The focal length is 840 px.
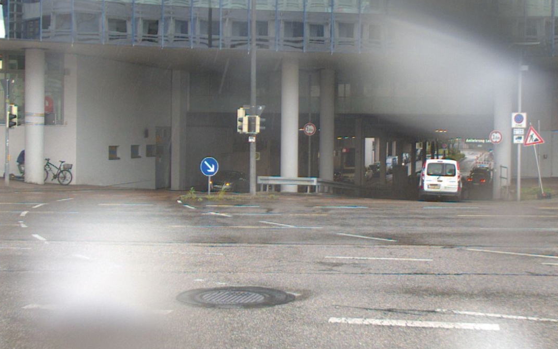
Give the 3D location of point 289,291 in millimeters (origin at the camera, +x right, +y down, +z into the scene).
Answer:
(107, 1185, 8960)

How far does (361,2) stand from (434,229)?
21896 mm

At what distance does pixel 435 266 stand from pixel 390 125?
152 ft

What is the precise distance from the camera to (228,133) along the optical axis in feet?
190

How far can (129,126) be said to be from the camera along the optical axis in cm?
4337

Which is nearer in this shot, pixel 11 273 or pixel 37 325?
pixel 37 325

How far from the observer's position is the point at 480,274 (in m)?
10.2

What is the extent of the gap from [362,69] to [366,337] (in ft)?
132

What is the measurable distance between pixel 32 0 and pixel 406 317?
28067 millimetres

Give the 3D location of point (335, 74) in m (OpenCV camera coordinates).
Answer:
(3.16, -5.30, 46.46)

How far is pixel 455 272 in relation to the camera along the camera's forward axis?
10266 mm

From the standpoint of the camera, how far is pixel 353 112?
159 ft

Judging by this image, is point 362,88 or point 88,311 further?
point 362,88

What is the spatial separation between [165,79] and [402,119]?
17.2 meters

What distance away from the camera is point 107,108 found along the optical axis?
135ft

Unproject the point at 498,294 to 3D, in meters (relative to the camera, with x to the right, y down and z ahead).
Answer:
(2.28, 1.19, 8.73)

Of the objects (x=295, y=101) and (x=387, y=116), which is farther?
(x=387, y=116)

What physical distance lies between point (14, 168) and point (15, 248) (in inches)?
1017

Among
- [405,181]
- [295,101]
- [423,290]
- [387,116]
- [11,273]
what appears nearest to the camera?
[423,290]

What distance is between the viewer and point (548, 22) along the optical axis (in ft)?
118

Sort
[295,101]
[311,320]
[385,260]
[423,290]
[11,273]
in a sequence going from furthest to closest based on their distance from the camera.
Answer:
[295,101]
[385,260]
[11,273]
[423,290]
[311,320]

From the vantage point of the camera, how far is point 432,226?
16.0 meters

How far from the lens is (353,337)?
6.94 metres
